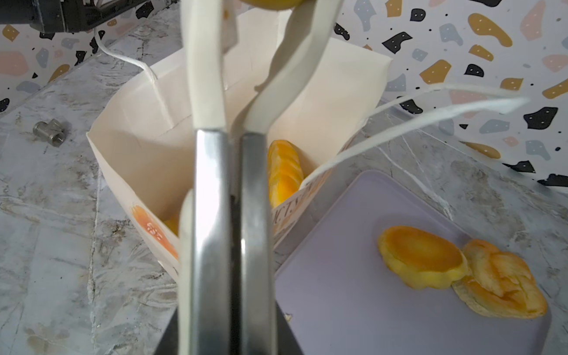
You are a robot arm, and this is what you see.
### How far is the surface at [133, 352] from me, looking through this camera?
34.2 cm

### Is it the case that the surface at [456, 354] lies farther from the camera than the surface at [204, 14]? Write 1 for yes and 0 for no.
1

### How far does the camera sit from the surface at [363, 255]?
44.8 cm

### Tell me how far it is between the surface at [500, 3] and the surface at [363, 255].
37.3 cm

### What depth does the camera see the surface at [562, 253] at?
50.9 cm

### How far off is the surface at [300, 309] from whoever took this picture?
39.8 cm

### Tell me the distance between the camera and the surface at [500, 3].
44.3 cm

